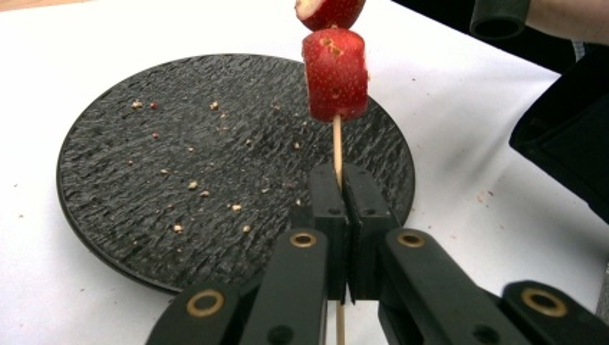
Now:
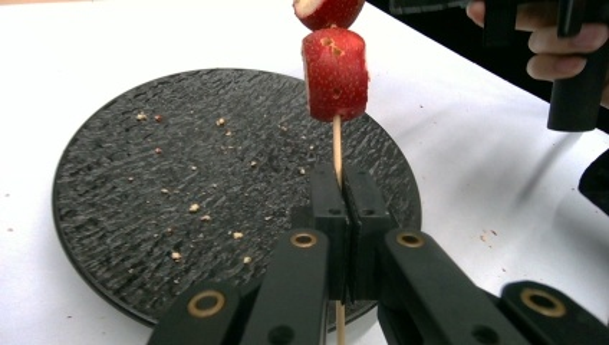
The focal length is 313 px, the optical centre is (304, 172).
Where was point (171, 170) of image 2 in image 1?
[169, 152]
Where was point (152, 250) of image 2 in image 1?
[155, 225]
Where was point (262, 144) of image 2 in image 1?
[255, 123]
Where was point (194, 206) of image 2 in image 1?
[193, 183]
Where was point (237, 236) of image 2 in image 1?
[236, 208]
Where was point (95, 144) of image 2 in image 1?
[94, 131]
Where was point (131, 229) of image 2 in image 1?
[133, 207]
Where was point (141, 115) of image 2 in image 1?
[136, 103]
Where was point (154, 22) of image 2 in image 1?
[144, 17]
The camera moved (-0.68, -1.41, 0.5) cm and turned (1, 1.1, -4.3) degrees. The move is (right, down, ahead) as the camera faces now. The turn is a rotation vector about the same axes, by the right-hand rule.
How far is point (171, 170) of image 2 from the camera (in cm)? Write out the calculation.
Match in image 1: (169, 152)
Lens distortion: small
Corrected for the turn = (169, 152) rotated by (-1, -1.1, 4.3) degrees = (164, 147)
Disparity in y = 147 - 170 = -23 px
Pixels from centre = 147 - 172 = -25 px
Depth = (focal length · move down - pixels from centre · move ahead) / disparity = (313 · (-1.41) - (-25) · 0.5) / (-23) = (-441.33 - (-12.5)) / (-23) = -428.83 / (-23) = 18.6 cm
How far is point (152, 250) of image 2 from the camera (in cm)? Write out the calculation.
Match in image 1: (155, 225)
Lens distortion: small
Corrected for the turn = (155, 225) rotated by (-1, -1.1, 4.3) degrees = (143, 219)
Disparity in y = 219 - 250 = -31 px
Pixels from centre = 219 - 172 = 47 px
Depth = (focal length · move down - pixels from centre · move ahead) / disparity = (313 · (-1.41) - 47 · 0.5) / (-31) = (-441.33 - 23.5) / (-31) = -464.83 / (-31) = 15.0 cm
